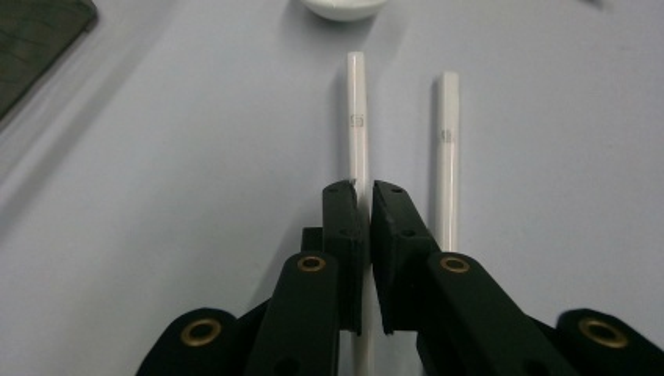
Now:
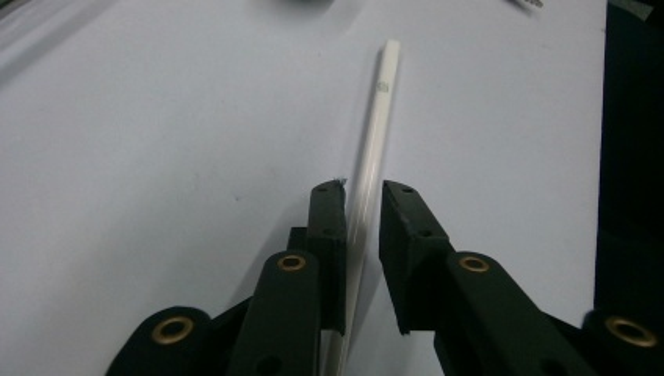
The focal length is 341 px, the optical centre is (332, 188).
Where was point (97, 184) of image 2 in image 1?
[159, 286]
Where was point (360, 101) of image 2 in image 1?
[422, 149]
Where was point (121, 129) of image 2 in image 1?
[172, 217]
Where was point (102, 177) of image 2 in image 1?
[163, 278]
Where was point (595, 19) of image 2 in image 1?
out of view
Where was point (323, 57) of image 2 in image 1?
[373, 98]
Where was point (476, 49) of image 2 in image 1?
[543, 63]
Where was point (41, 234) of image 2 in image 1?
[113, 352]
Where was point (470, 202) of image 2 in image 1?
[561, 262]
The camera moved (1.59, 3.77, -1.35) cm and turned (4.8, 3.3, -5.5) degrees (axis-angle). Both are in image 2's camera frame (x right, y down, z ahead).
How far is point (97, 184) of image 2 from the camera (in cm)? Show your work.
In image 1: (159, 286)
Lens distortion: small
Without the rotation = (159, 286) rotated by (-4.8, -3.3, 5.5) degrees = (118, 302)
Shift in y = 302 - 184 = 118 px
Pixels from centre = 302 - 188 = 114 px
Depth = (focal length * move down - pixels from centre * move ahead) / shift = (341 * 3.77 - 114 * (-1.35)) / 118 = (1285.57 - (-153.9)) / 118 = 1439.47 / 118 = 12.2 cm
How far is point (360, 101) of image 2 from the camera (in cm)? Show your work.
In image 1: (422, 149)
Lens distortion: small
Without the rotation = (422, 149) rotated by (-4.8, -3.3, 5.5) degrees = (403, 186)
Shift in y = 186 - 101 = 85 px
Pixels from centre = 186 - 188 = -2 px
Depth = (focal length * move down - pixels from centre * move ahead) / shift = (341 * 3.77 - (-2) * (-1.35)) / 85 = (1285.57 - 2.7) / 85 = 1282.87 / 85 = 15.1 cm
